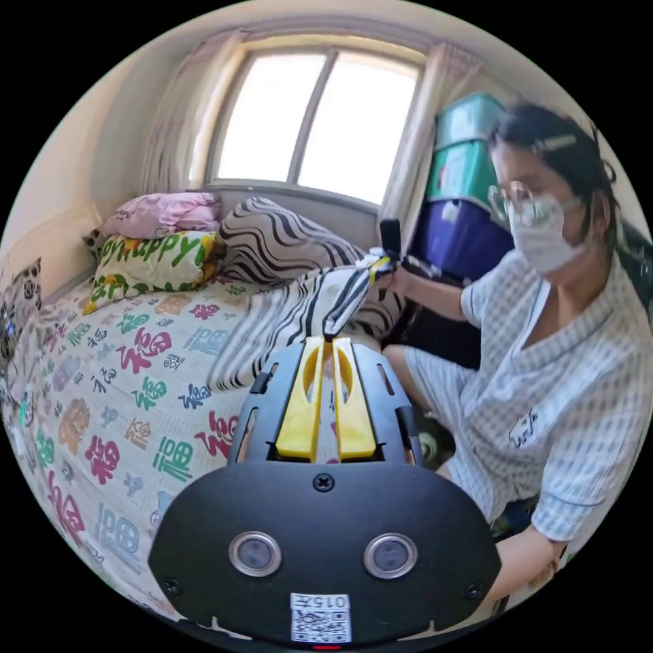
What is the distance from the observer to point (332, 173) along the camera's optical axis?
1.222 m

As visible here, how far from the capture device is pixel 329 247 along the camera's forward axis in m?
0.911

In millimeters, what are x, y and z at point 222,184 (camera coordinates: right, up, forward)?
(-843, 1167, 1085)

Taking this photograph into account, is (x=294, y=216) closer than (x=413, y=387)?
No

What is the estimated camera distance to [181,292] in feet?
2.852

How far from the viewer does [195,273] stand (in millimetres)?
850

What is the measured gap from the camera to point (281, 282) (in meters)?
1.121

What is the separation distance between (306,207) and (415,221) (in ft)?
2.410

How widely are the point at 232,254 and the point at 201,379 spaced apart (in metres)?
0.884

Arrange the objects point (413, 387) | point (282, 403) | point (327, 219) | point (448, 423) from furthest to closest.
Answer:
1. point (327, 219)
2. point (413, 387)
3. point (448, 423)
4. point (282, 403)

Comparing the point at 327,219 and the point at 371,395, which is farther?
the point at 327,219

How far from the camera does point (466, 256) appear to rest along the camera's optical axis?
715 millimetres

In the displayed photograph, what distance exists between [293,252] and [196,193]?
93.0cm

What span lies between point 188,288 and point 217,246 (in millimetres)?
344

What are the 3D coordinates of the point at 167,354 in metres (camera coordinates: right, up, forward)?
(-0.580, -0.078, 0.537)

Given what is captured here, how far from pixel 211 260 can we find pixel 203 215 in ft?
1.091

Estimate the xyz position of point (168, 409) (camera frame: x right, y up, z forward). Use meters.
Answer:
(-0.458, -0.217, 0.401)

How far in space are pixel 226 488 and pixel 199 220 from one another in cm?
140.0

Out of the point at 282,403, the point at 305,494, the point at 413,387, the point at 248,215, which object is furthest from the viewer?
the point at 248,215

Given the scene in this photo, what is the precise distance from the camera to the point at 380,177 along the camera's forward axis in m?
1.191

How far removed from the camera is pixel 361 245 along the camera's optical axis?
49.51 inches

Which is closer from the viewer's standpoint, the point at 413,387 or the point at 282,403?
the point at 282,403

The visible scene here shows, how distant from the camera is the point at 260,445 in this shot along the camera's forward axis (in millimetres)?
61
